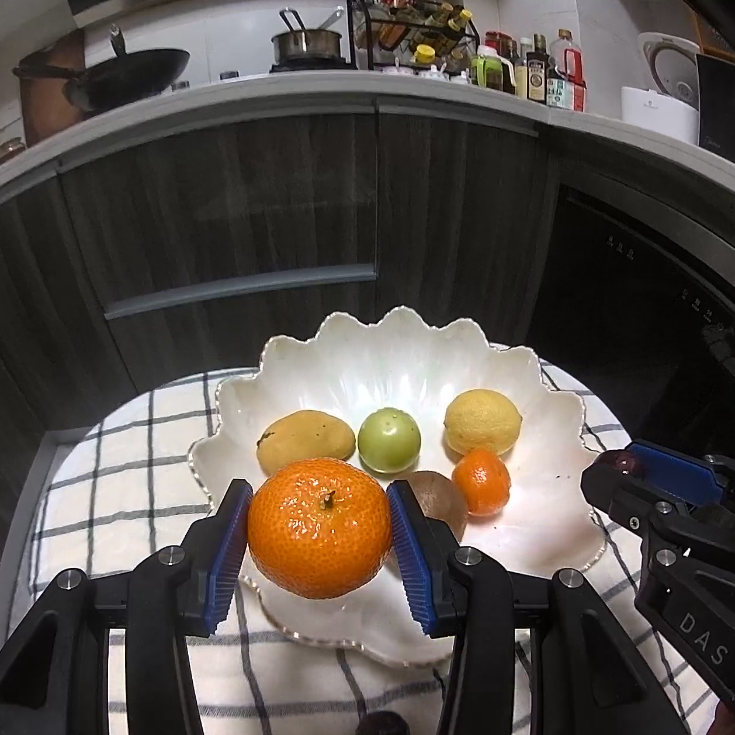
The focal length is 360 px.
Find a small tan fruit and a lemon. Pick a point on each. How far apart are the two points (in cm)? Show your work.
Small tan fruit: at (308, 433), depth ≈ 26.0 cm
Lemon: at (480, 418), depth ≈ 24.4 cm
Offset across the image ≈ 12.6 cm
Depth offset = 26.0 - 24.4 = 1.6 cm
Straight-line distance = √(offset across the image² + depth offset²) = √(12.6² + 1.6²) = 12.7 cm
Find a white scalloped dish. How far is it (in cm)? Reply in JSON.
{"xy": [353, 370], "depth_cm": 32.6}
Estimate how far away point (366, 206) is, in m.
0.607
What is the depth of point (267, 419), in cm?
28.6
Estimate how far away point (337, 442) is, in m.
0.268
